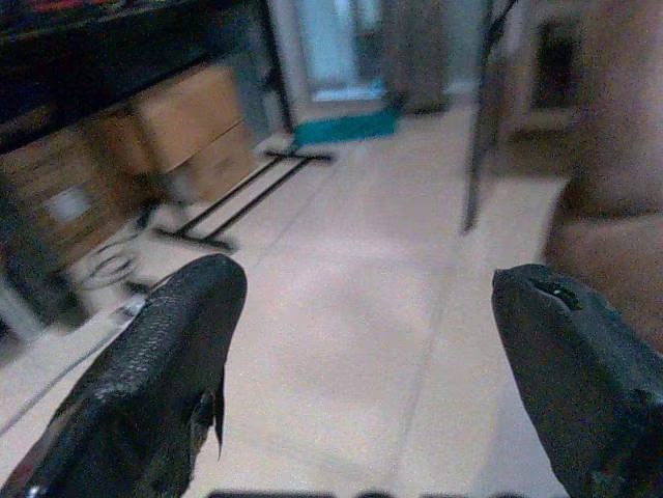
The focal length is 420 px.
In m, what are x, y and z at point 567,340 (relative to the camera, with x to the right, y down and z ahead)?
(0.039, 0.015, 0.072)

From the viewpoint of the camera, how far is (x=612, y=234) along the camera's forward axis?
0.54 m

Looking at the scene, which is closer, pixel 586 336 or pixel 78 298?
pixel 586 336

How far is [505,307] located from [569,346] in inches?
0.95

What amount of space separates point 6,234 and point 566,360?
1172 mm

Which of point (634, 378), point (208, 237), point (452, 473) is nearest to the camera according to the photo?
point (634, 378)

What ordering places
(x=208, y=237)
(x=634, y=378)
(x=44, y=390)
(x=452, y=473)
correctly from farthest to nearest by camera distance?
(x=208, y=237) > (x=44, y=390) > (x=452, y=473) > (x=634, y=378)

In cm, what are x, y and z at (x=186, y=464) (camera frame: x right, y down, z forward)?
(-2.5, 3.6, 7.1)

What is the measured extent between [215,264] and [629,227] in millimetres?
599

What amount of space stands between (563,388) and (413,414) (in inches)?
30.40

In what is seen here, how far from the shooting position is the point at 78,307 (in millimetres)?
1097

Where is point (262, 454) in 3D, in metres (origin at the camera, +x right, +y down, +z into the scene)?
(-0.134, 0.370, 0.764)

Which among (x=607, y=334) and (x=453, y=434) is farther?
(x=453, y=434)

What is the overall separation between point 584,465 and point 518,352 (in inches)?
0.92

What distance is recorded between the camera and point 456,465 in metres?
0.70

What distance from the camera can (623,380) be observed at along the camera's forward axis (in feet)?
0.20

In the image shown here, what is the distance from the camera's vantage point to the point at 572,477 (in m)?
0.07

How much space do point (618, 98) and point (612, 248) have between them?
6.98 inches

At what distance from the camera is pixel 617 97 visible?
49.0cm

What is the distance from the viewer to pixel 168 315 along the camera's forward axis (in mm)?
68

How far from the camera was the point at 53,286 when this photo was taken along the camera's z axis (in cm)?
104.3

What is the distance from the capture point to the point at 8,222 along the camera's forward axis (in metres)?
0.95

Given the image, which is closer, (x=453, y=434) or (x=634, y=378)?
(x=634, y=378)
